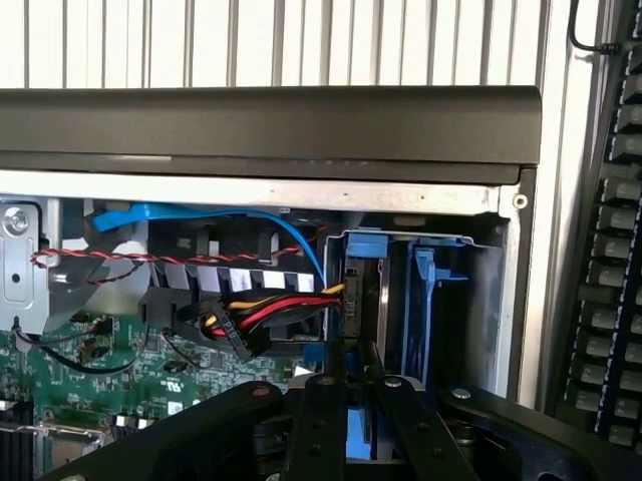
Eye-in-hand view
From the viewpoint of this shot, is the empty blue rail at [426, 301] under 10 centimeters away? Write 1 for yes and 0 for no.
0
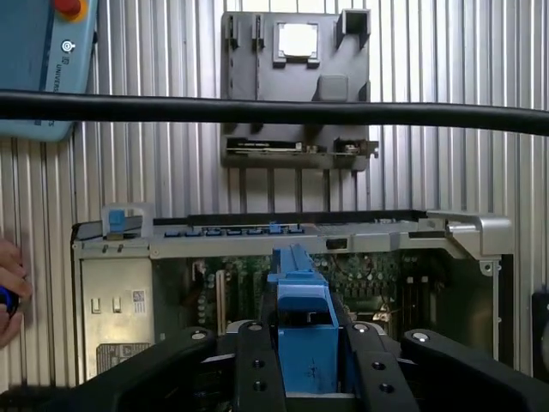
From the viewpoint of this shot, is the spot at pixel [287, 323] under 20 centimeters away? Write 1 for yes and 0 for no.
1
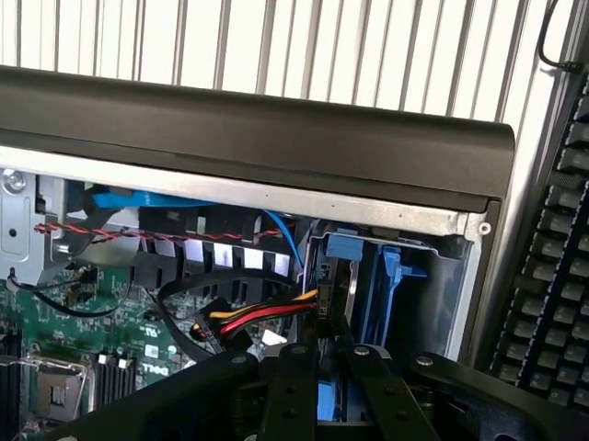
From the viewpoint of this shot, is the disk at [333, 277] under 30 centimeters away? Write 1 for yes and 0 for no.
1
